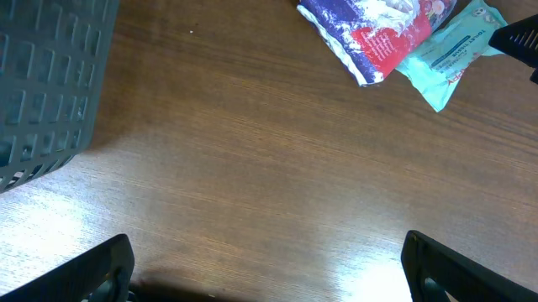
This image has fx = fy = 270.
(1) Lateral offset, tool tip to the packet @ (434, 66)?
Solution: 19.4 centimeters right
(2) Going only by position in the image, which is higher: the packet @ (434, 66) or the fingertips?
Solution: the packet @ (434, 66)
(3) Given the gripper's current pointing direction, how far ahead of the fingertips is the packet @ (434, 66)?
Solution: 26.2 centimeters
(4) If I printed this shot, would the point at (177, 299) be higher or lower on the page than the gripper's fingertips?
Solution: lower
